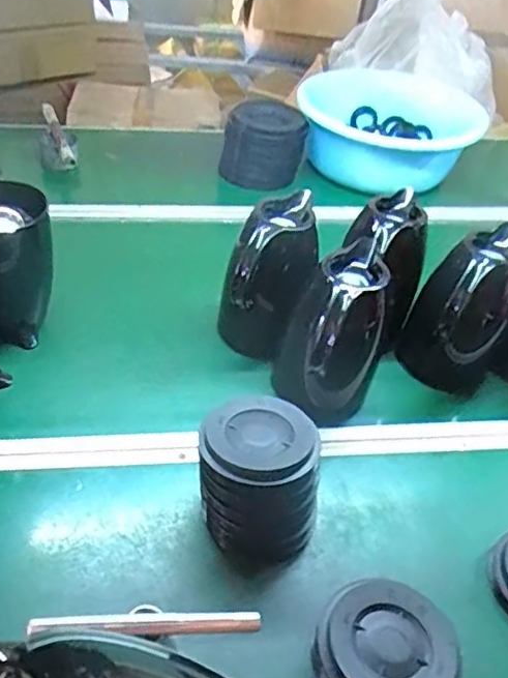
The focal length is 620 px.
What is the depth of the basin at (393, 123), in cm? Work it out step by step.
Edge pixels: (302, 114), (488, 115)
Actual span ~ 39.8 cm
Span in pixels = sqrt((488 - 302)**2 + (115 - 114)**2) = 186 px
Depth = focal length * actual span / span in pixels = 620 * 39.8 / 186 = 132.7 cm
